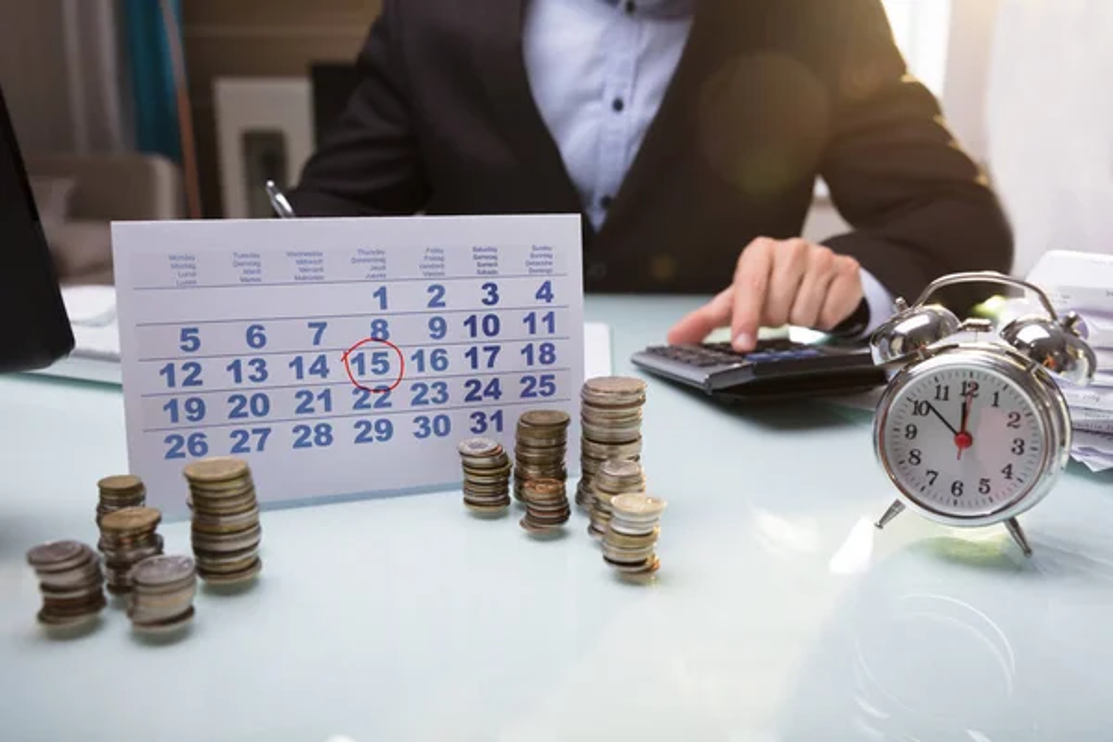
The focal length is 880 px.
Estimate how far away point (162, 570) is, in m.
0.406
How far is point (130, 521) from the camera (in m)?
0.438
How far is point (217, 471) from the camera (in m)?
0.458
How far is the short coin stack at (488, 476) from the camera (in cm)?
54.2
